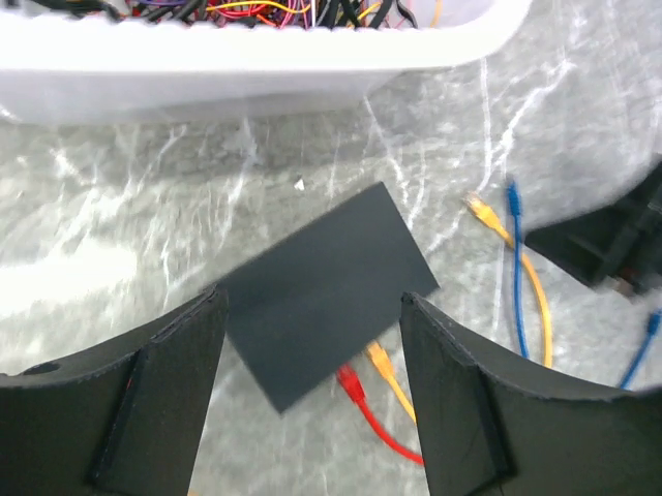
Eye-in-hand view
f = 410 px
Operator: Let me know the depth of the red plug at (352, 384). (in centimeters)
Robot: 29.8 cm
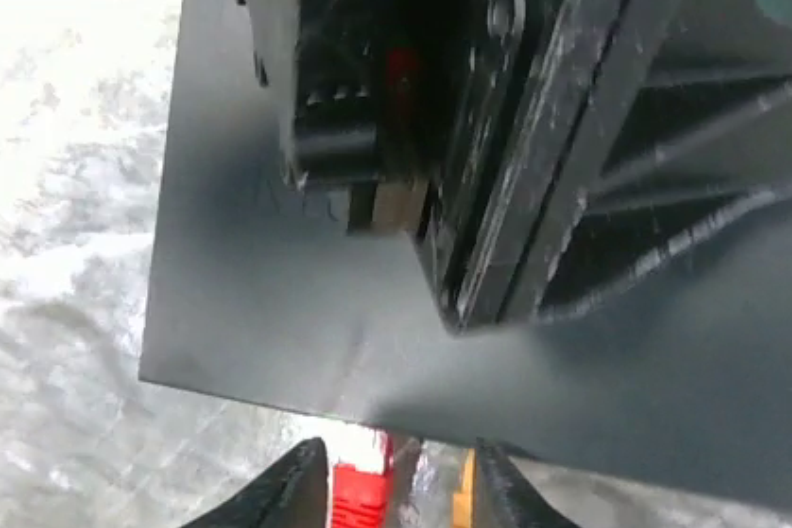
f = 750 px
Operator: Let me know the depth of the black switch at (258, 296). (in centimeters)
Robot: 17.0 cm
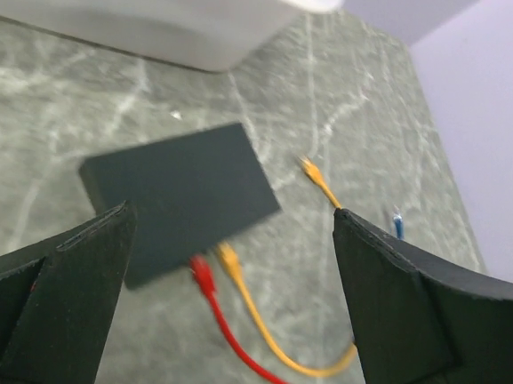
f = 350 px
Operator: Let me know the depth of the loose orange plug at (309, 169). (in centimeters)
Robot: 41.6 cm
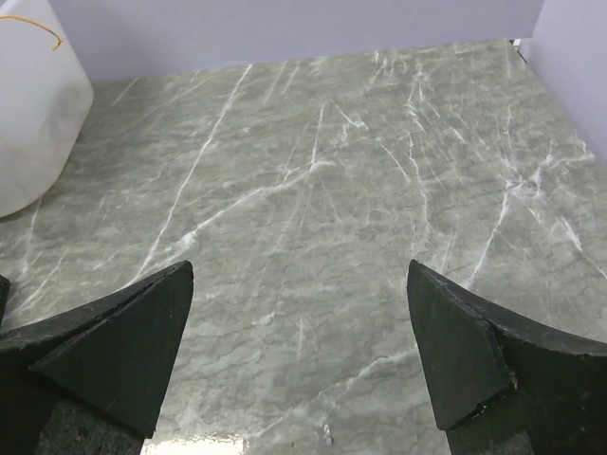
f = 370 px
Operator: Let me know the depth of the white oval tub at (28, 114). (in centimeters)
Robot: 31.8 cm
